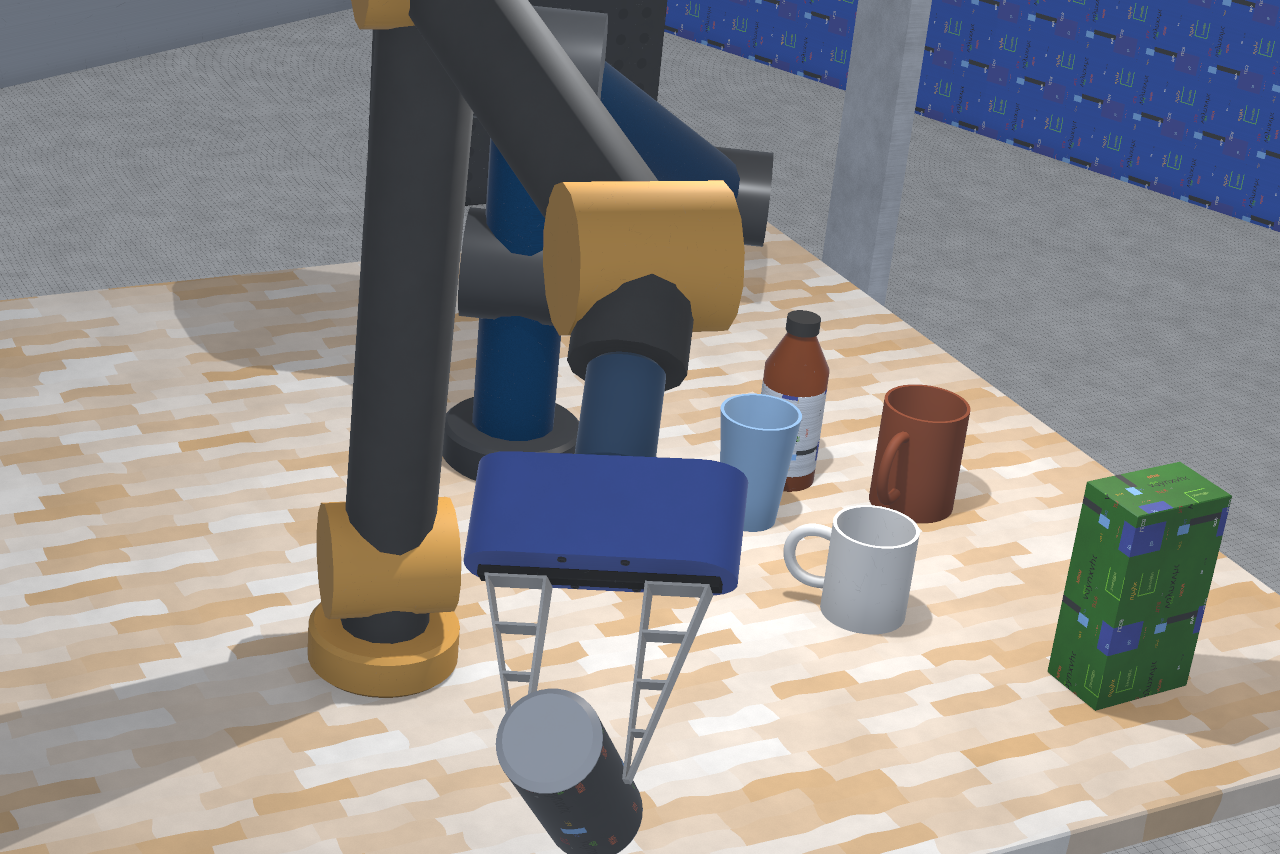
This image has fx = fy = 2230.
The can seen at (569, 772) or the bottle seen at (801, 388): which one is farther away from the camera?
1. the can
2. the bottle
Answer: 2
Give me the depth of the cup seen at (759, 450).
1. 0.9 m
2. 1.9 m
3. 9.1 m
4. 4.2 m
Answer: 2
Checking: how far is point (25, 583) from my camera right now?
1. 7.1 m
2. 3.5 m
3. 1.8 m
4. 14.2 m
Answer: 3
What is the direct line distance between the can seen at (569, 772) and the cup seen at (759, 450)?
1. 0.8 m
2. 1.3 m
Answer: 1
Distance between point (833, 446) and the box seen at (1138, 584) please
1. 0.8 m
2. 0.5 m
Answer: 2
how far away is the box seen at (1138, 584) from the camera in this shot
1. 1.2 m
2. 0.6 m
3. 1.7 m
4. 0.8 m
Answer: 3
